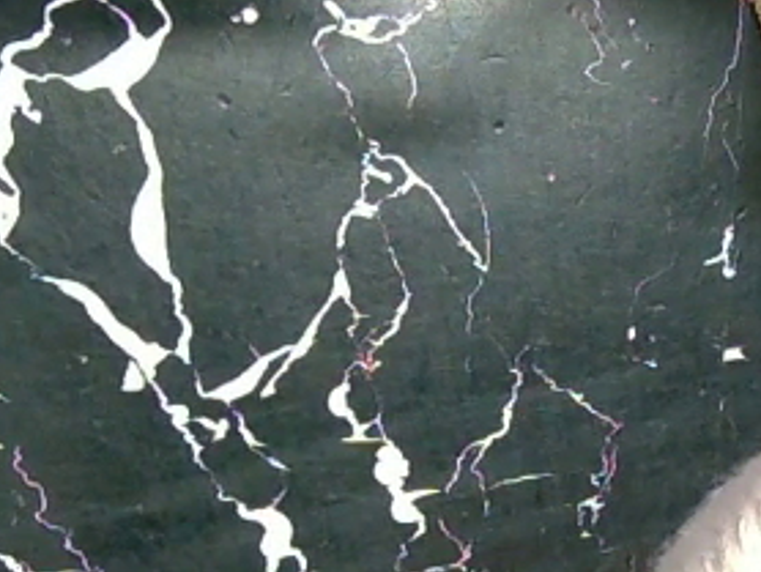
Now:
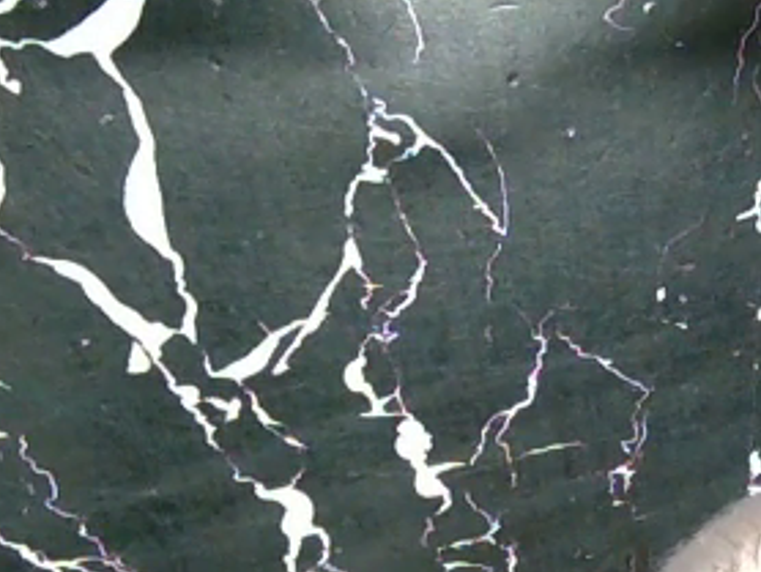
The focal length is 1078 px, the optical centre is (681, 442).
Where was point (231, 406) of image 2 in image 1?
[219, 426]
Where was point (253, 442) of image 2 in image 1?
[237, 462]
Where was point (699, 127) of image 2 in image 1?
[670, 177]
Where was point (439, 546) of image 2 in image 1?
[412, 571]
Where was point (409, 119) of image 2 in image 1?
[400, 159]
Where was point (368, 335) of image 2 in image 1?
[352, 362]
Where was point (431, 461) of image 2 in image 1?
[407, 487]
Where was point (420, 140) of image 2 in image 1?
[410, 180]
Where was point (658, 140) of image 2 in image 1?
[632, 188]
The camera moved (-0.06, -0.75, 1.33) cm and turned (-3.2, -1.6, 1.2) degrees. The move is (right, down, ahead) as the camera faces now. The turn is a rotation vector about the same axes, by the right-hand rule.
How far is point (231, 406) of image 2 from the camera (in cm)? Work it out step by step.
Match in image 1: (219, 426)
Lens distortion: small
With the camera's turn undone = (219, 426) rotated by (3.2, 1.6, -1.2) degrees = (252, 375)
Disparity in y = 375 - 406 = -31 px
Pixels from centre = 375 - 442 = -67 px
Depth = (focal length * move down - pixels from centre * move ahead) / disparity = (1078 * (-0.75) - (-67) * 1.33) / (-31) = (-808.5 - (-89.11)) / (-31) = -719.39 / (-31) = 23.2 cm
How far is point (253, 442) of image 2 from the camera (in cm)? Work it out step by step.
Match in image 1: (237, 462)
Lens distortion: small
With the camera's turn undone = (237, 462) rotated by (3.2, 1.6, -1.2) degrees = (272, 411)
Disparity in y = 411 - 442 = -31 px
Pixels from centre = 411 - 442 = -31 px
Depth = (focal length * move down - pixels from centre * move ahead) / disparity = (1078 * (-0.75) - (-31) * 1.33) / (-31) = (-808.5 - (-41.23)) / (-31) = -767.27 / (-31) = 24.8 cm
